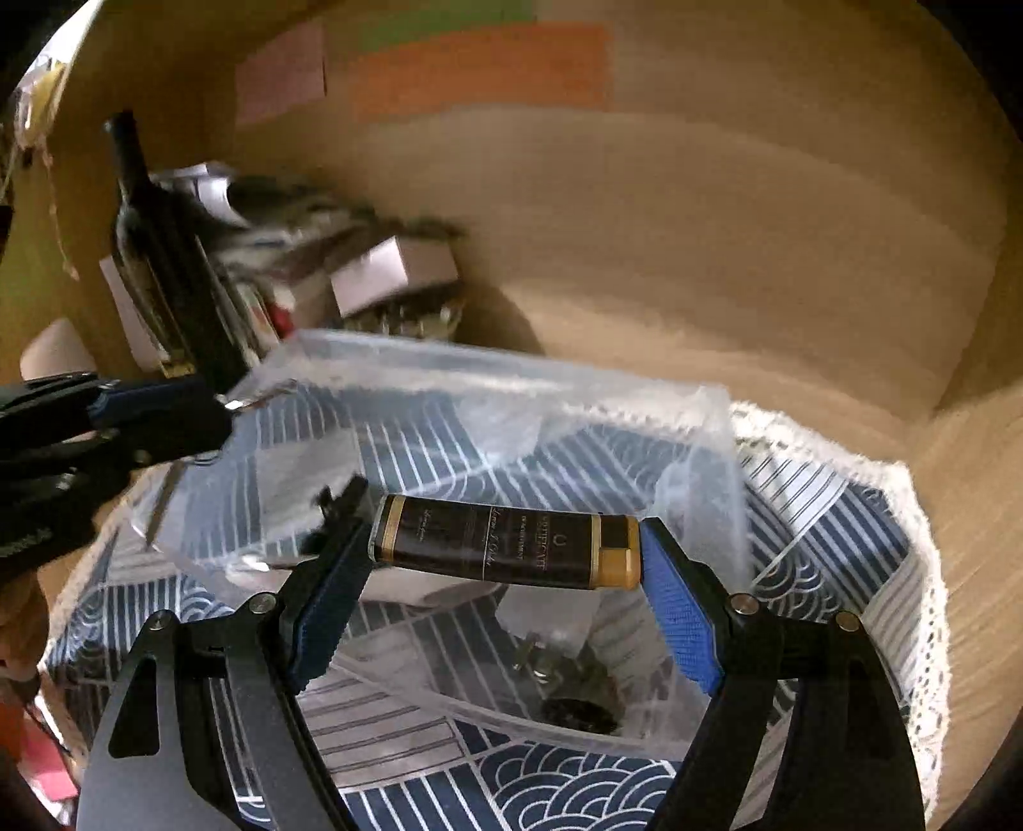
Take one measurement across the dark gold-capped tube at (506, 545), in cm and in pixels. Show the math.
Actual span ≈ 2.2 cm
Endpoints: (503, 584), (510, 508)
Span in the image = √((510 - 503)² + (584 - 508)²) = 76 px
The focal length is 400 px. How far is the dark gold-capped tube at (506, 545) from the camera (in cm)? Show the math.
Depth = focal length × actual span / span in the image = 400 × 2.2 / 76 = 11.6 cm
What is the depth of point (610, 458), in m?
0.240
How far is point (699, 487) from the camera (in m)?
0.175
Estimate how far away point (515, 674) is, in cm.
15.1
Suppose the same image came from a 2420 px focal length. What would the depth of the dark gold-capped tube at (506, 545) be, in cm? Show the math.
Depth = focal length × actual span / span in the image = 2420 × 2.2 / 76 = 70.1 cm
